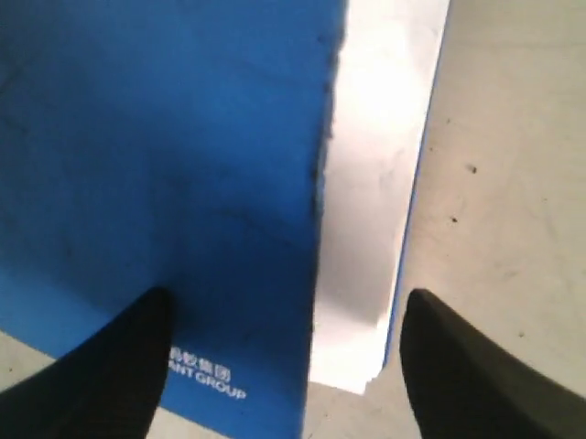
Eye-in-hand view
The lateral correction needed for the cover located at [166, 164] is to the left.
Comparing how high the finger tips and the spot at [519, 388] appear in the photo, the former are higher.
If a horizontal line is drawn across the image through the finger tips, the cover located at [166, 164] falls above it.
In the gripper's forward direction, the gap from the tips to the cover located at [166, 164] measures 0.6 centimetres.
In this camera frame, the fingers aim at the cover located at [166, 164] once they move up.
